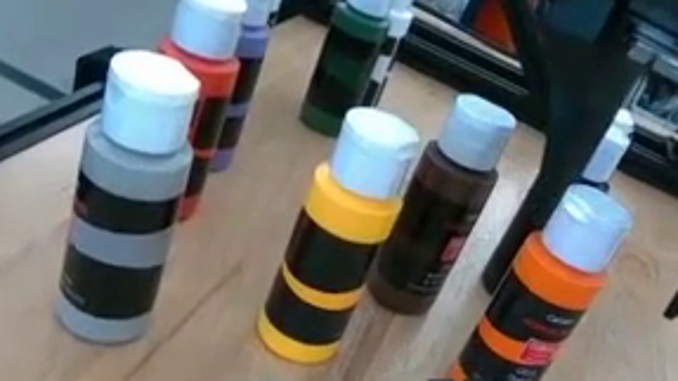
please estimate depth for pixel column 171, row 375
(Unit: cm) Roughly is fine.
It's 27 centimetres away.
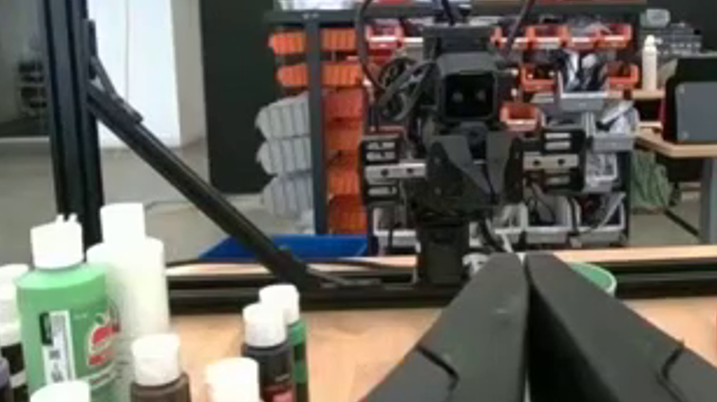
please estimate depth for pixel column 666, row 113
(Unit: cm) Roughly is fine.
It's 220 centimetres away.
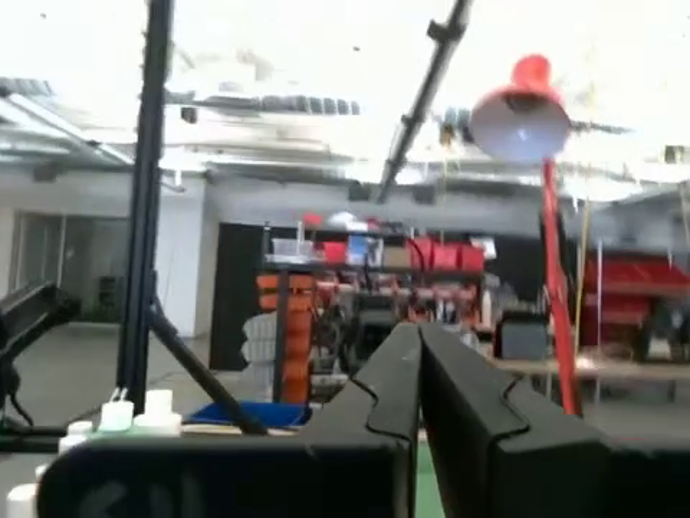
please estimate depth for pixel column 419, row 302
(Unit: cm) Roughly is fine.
It's 233 centimetres away.
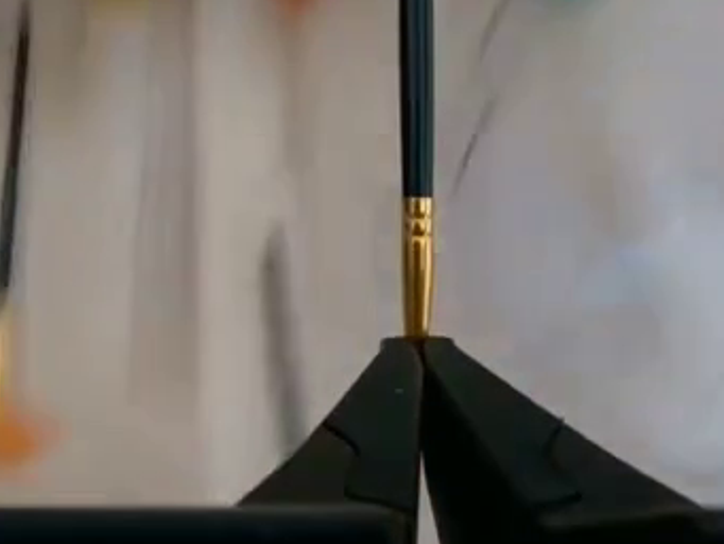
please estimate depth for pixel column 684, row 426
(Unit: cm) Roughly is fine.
It's 35 centimetres away.
